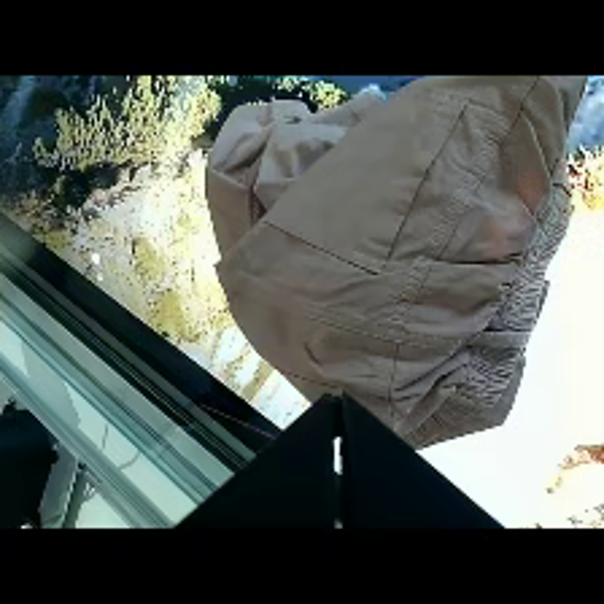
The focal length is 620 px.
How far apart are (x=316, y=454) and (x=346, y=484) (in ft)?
0.065

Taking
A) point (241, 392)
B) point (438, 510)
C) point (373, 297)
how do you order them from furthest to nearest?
point (241, 392) → point (373, 297) → point (438, 510)

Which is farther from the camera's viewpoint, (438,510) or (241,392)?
(241,392)

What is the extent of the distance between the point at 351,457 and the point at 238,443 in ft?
1.373

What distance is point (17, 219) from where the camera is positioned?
674mm

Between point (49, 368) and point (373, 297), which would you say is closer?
point (373, 297)

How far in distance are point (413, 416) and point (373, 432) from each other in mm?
217

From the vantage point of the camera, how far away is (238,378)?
534 mm

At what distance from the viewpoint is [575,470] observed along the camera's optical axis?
39.1 cm

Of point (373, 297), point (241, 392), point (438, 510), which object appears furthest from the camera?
point (241, 392)

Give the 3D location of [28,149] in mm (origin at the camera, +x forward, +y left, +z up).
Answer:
(648, 245, 195)

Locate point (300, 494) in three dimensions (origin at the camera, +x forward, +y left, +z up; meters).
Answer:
(0.109, -0.007, -0.028)

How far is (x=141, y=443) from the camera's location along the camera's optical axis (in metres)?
0.610

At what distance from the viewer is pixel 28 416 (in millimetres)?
706

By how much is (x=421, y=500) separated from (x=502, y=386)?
0.845 feet

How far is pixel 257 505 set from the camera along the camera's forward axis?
0.344 feet

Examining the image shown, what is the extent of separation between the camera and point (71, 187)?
619 millimetres

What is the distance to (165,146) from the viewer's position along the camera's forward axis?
21.49 inches

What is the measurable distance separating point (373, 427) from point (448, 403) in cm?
21.8

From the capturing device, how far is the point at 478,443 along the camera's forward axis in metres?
0.423

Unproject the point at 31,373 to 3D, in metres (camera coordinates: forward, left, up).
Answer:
(0.694, 0.260, -0.042)

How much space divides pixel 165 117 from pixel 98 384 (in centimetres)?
27.2

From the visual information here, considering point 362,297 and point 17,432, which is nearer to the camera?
point 362,297
